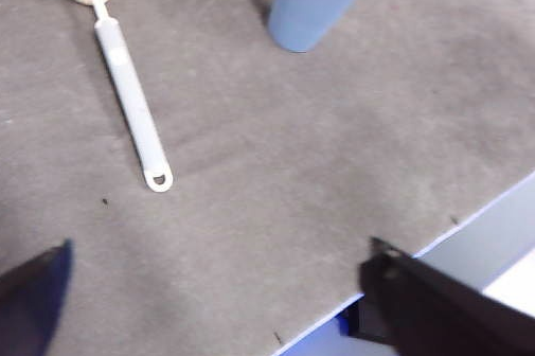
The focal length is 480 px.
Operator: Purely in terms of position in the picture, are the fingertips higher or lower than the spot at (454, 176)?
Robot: lower
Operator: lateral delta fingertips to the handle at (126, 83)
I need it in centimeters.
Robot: left by 7.8 cm
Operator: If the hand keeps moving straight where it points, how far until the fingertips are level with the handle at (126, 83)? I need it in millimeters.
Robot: approximately 282 mm
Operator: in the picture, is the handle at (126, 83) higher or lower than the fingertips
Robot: higher
